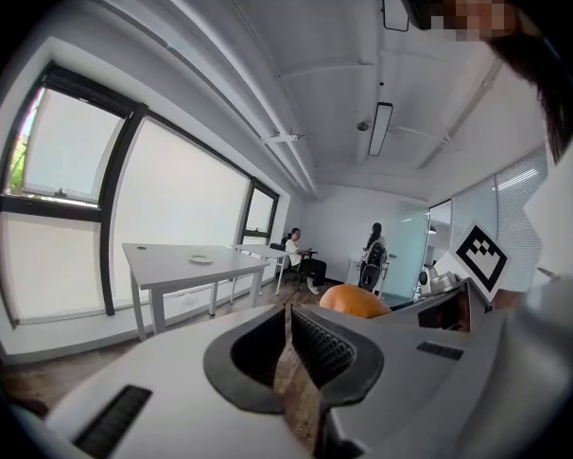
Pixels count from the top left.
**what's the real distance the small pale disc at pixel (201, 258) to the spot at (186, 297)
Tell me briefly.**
Straight line: 1.00 m.

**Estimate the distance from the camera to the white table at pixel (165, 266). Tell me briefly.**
0.55 m, roughly.

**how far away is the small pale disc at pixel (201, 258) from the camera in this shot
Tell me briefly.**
Somewhere near 0.80 m.

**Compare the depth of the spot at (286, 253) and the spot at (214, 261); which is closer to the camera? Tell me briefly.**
That's the spot at (214, 261).

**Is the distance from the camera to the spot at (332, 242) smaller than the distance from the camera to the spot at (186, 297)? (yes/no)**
No.

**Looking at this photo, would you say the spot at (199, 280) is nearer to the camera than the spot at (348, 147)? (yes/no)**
Yes.

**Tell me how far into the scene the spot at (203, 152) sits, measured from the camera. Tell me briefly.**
Estimated at 1.31 m.

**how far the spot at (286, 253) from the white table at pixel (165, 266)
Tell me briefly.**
Approximately 1.46 m.

